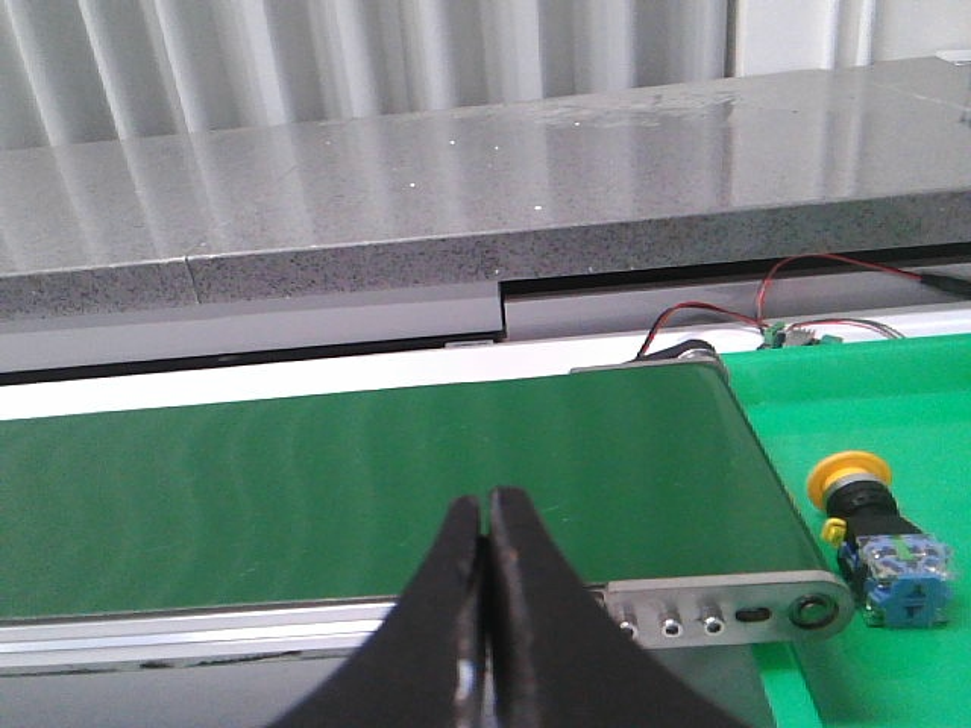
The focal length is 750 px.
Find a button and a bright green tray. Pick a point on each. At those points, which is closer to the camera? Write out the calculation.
Button: at (880, 536), depth ≈ 31.9 cm
Bright green tray: at (895, 395), depth ≈ 45.7 cm
Compare the depths: 31.9 < 45.7
Answer: button
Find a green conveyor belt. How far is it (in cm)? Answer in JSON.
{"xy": [380, 476], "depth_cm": 32.8}
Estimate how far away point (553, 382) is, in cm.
38.3
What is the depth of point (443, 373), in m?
0.550
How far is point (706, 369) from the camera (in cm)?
38.1
